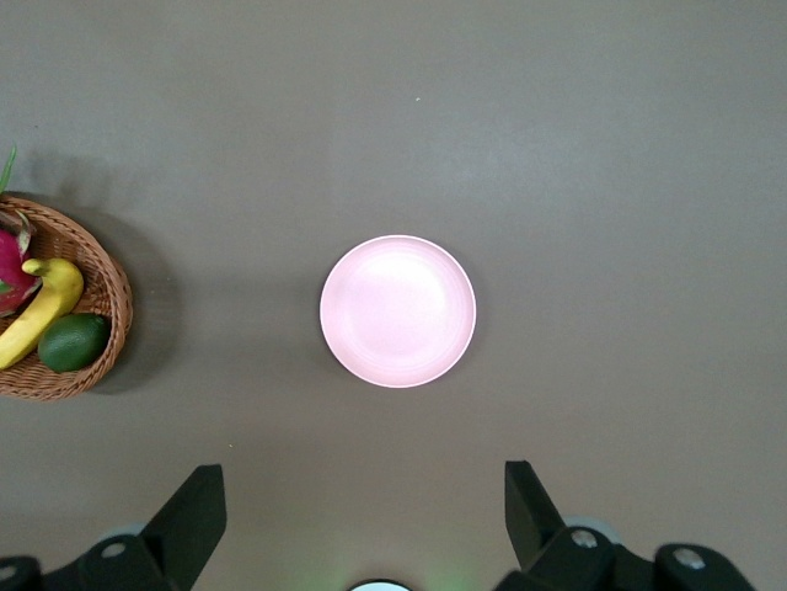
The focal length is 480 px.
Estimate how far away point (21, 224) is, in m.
0.562
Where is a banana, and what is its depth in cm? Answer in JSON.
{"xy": [58, 296], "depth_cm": 58.1}
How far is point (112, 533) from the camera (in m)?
0.699
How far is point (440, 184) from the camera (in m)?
0.596
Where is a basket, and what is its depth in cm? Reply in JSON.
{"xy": [58, 237], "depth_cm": 60.3}
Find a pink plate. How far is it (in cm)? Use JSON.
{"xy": [397, 307], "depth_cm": 61.8}
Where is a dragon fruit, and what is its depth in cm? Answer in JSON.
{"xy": [17, 286], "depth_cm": 56.2}
